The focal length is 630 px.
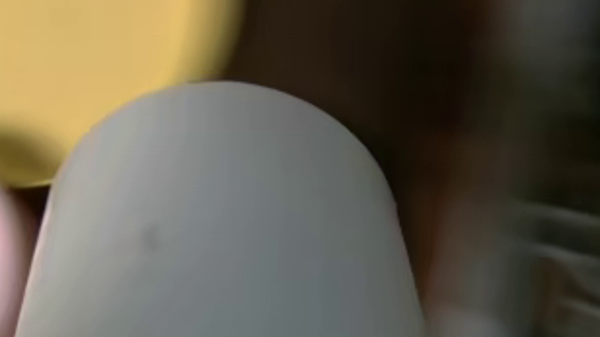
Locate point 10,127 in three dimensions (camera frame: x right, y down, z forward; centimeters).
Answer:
(-15.7, -2.3, 32.9)

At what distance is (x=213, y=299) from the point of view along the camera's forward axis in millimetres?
75

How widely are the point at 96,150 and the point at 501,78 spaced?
0.233 metres

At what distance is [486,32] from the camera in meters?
0.302

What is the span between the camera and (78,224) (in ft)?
0.289

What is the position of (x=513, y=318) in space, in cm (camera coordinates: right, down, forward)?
(8.7, 6.2, 27.0)

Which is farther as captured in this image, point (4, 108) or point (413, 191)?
point (4, 108)

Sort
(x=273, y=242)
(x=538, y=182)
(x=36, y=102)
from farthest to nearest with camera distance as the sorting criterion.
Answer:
(x=36, y=102), (x=538, y=182), (x=273, y=242)

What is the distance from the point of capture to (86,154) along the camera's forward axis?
99 mm

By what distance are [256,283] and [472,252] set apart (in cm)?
21.9

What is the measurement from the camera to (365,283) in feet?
0.282

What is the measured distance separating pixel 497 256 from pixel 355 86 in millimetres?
99

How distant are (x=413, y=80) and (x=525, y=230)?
0.082 meters

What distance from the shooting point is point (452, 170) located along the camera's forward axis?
11.43 inches

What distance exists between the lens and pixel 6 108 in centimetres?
33.2

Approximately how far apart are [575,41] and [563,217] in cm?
7.6

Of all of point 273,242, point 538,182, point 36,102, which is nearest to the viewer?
point 273,242

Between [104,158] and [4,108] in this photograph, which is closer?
[104,158]

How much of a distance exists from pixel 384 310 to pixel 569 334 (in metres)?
0.211

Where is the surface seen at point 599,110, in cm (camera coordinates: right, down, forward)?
(12.3, -2.3, 28.7)

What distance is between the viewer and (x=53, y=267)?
0.086 meters

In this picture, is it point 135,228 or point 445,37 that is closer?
point 135,228

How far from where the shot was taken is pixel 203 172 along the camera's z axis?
89mm
